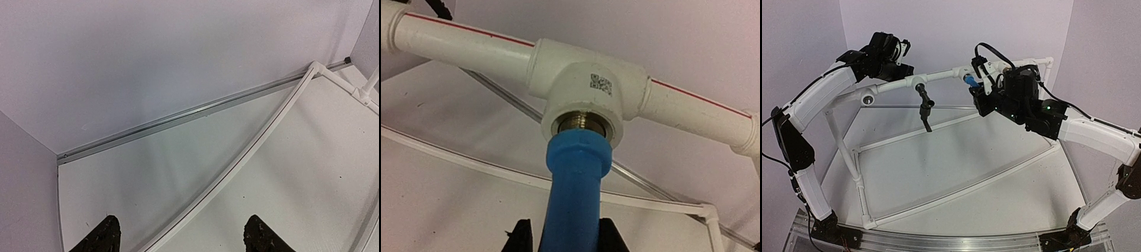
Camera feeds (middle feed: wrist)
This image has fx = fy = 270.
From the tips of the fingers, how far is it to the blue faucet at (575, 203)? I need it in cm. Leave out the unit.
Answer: 2.0
